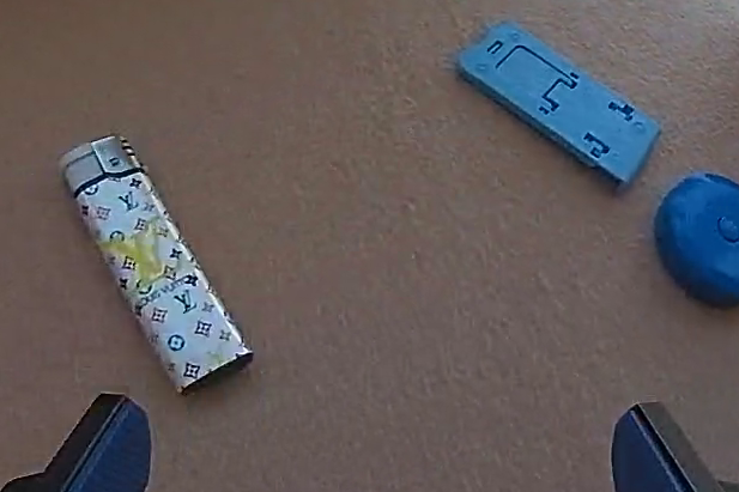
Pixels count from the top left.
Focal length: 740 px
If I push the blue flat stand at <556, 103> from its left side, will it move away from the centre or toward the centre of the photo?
Away from the centre.

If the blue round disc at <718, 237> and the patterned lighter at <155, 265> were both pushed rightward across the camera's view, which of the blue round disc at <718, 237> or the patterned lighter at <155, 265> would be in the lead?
The blue round disc.

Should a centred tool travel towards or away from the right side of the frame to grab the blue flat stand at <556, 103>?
Towards.

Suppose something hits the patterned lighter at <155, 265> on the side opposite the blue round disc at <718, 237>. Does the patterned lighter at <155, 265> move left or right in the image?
Right.

